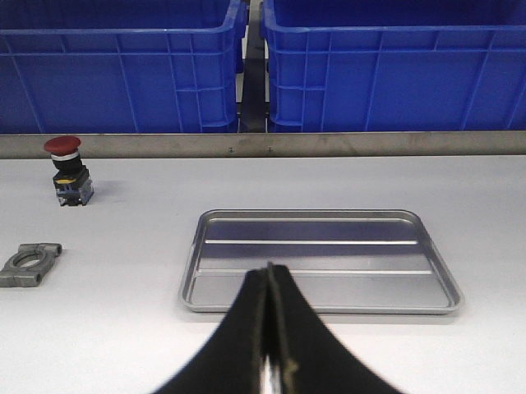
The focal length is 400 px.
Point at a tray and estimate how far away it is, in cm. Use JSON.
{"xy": [355, 262], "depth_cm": 38.8}
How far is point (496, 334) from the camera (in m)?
0.319
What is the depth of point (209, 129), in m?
0.591
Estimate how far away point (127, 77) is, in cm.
54.3
